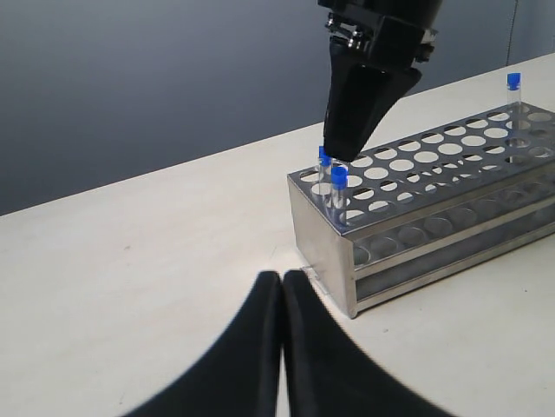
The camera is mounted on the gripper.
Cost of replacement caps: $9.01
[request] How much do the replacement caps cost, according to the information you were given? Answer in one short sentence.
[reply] The replacement caps cost $9.01.
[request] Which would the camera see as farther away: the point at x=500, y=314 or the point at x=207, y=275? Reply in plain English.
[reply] Ranking the point at x=500, y=314 and the point at x=207, y=275 by depth, the farther comes out as the point at x=207, y=275.
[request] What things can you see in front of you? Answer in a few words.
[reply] Metal rack, blue-capped tubes, black gripper, white table, grey wall.
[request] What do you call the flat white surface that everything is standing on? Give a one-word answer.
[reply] Table
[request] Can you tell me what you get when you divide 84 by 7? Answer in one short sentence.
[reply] 84 divided by 7 is 12.
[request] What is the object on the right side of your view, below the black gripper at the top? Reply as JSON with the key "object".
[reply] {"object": "metal tube rack"}
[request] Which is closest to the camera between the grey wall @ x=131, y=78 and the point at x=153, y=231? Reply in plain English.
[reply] Of the two, the grey wall @ x=131, y=78 and the point at x=153, y=231, the one nearest the camera is the point at x=153, y=231.
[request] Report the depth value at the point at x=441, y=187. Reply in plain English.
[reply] From the viewpoint of this photo, the point at x=441, y=187 is 0.364 m away.
